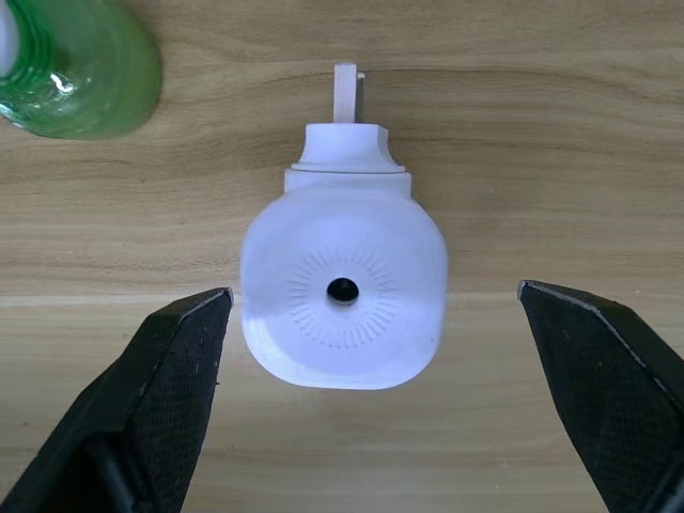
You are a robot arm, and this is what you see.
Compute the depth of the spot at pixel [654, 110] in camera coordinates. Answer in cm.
approximately 13.9 cm
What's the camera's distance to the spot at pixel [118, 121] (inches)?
approximately 4.9 in
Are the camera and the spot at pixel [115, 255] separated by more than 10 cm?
yep
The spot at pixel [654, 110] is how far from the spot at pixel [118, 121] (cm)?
approximately 17.4 cm
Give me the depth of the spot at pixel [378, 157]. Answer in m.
approximately 0.105 m
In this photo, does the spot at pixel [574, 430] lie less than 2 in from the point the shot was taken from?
nope
